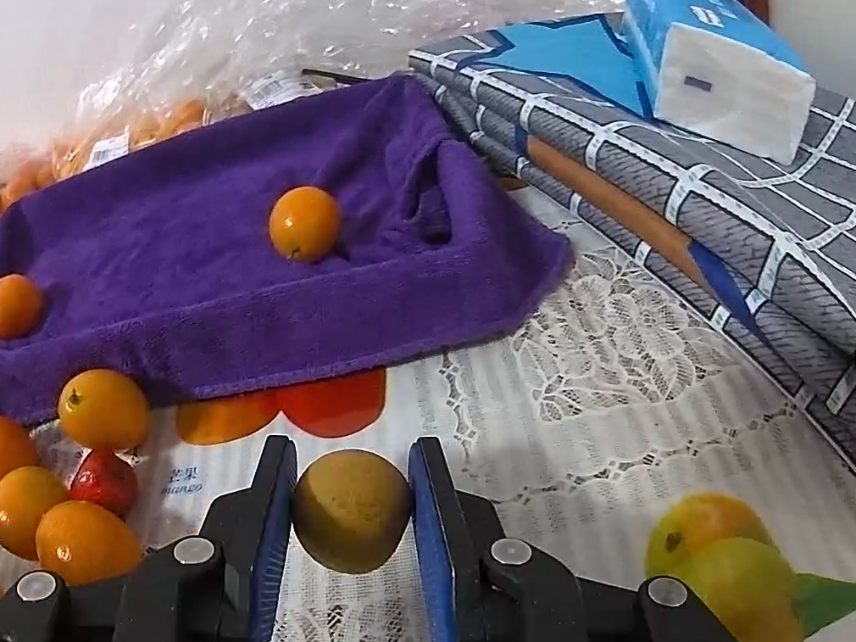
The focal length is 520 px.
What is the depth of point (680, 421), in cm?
13.7
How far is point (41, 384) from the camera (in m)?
0.19
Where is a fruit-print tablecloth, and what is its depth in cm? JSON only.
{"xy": [597, 421], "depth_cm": 14.6}
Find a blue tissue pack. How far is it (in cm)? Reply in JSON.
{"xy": [716, 65], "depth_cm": 18.1}
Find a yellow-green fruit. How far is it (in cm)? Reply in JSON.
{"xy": [349, 510], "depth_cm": 10.4}
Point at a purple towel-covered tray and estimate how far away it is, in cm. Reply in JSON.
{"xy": [216, 260], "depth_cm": 26.0}
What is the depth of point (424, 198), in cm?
21.8
